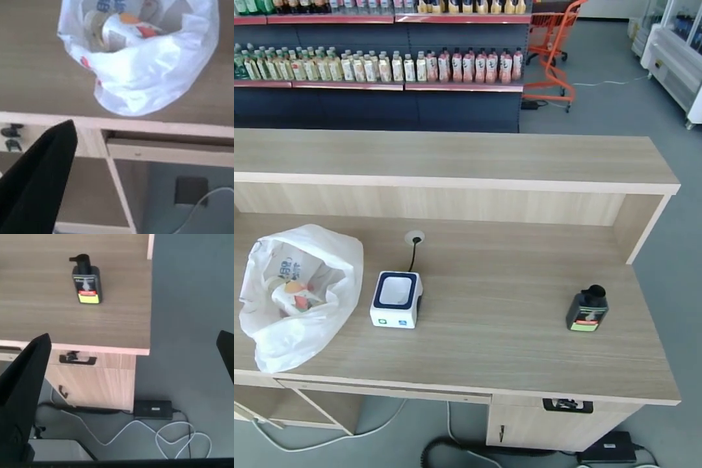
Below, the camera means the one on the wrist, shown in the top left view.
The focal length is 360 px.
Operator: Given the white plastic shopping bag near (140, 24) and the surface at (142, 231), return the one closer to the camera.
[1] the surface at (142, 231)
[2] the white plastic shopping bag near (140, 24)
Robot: 2
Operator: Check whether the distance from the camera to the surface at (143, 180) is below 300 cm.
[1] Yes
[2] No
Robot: 1
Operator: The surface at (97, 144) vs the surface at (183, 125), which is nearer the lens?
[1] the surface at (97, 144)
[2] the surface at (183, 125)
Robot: 2
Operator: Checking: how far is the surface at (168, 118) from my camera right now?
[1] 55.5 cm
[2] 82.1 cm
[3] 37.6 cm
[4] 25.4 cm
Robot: 1
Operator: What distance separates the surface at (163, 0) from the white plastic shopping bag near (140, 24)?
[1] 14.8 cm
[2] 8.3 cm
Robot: 1
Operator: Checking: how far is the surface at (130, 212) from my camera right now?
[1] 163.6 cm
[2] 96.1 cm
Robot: 2
